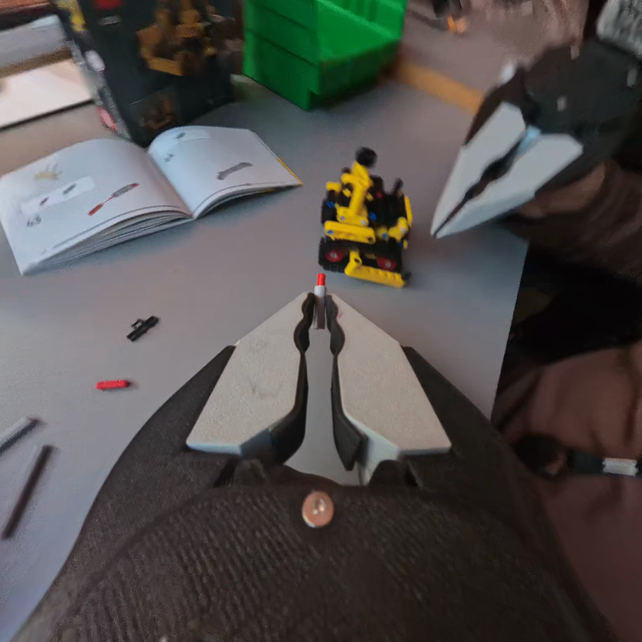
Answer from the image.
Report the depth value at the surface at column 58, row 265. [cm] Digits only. 19
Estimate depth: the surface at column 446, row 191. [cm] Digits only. 20
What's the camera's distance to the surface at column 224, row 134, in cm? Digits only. 28
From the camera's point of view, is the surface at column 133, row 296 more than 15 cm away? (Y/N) Y
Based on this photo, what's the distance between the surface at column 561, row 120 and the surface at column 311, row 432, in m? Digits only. 0.27
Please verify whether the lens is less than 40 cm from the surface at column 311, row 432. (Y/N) Y
